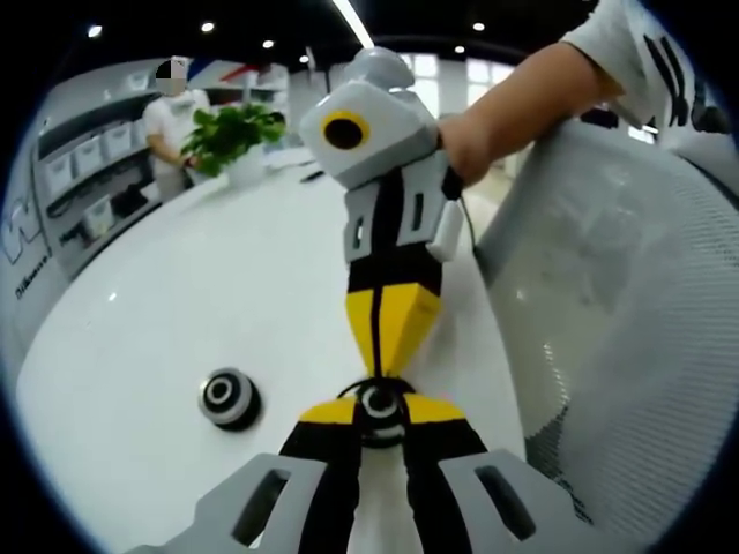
Relative to the camera, the spot at pixel (296, 84) sits at a depth of 328.3 cm.
Measured point to point, the spot at pixel (280, 178) and the spot at pixel (316, 292) are 62.1 cm apart.
The distance from the camera to the spot at pixel (280, 178) is 68.2 cm.
The image puts the spot at pixel (316, 292) at a depth of 22.5 cm.
The spot at pixel (549, 110) and the spot at pixel (177, 274) differ in depth, and the closer of them is the spot at pixel (549, 110).
The distance between the lens and the spot at pixel (530, 324) is 18.0 cm.
